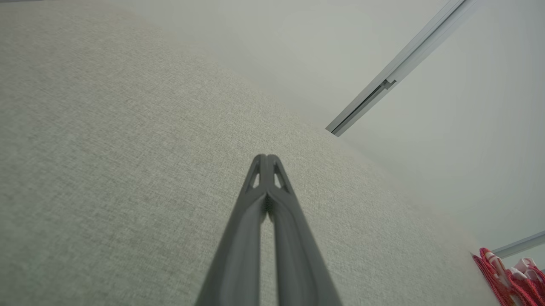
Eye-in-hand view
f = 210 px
(1) camera to the spot at (153, 76) distance pls
(A) 244 mm
(B) 528 mm
Solution: A
(2) Depth estimate for the spot at (113, 139), please.
(A) 277 mm
(B) 165 mm
Solution: B
(3) Which sits further from the lens, the spot at (348, 34) or the spot at (460, 289)?
(A) the spot at (348, 34)
(B) the spot at (460, 289)
Solution: A
(4) I'd like the distance from the camera to the spot at (76, 236).
(A) 116 mm
(B) 63 mm
Solution: A
